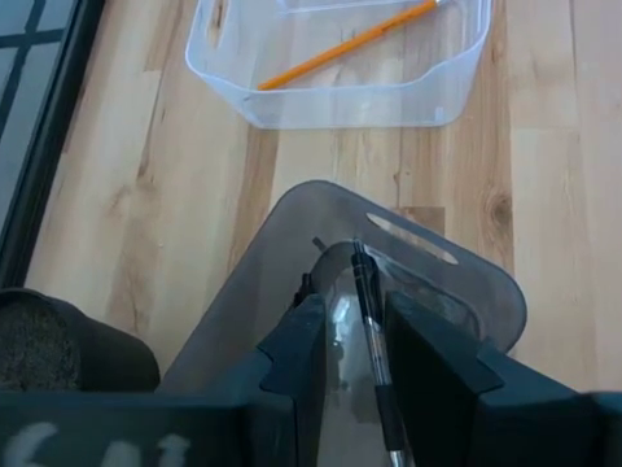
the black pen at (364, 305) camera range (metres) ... 0.281
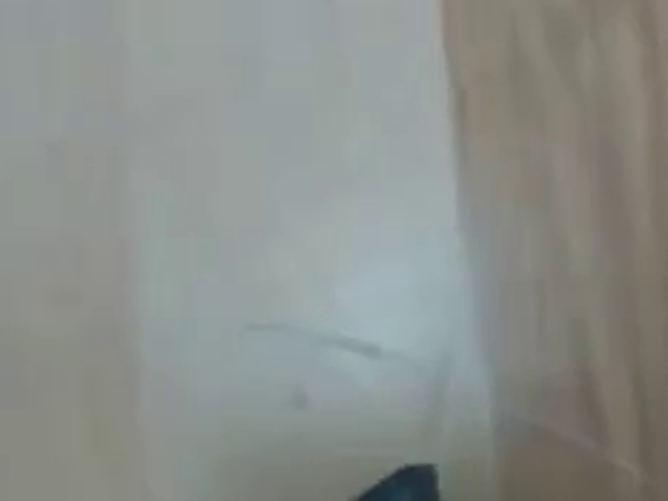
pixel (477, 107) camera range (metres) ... 0.116
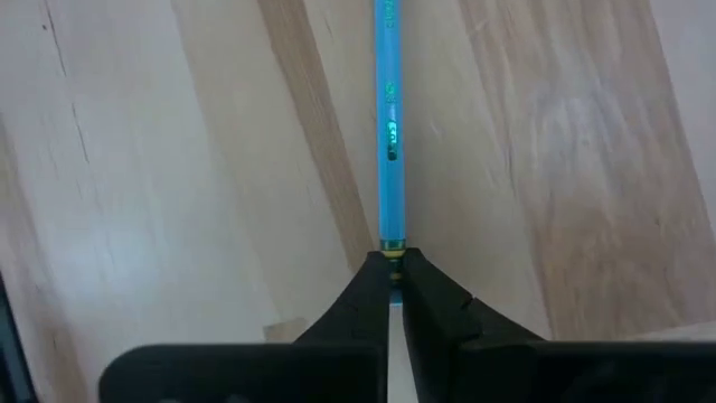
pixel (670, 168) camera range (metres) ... 0.069
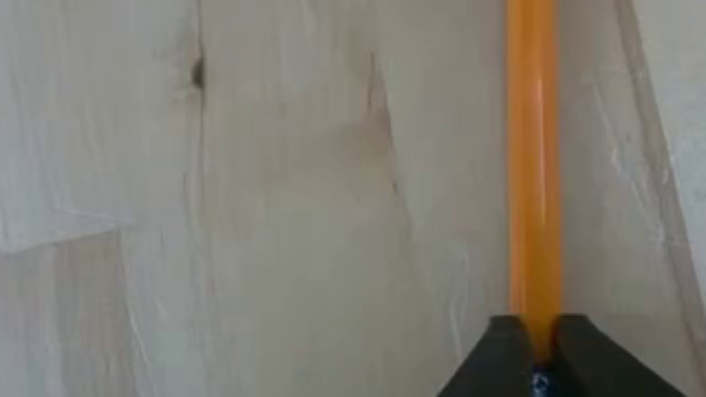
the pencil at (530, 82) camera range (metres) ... 0.095
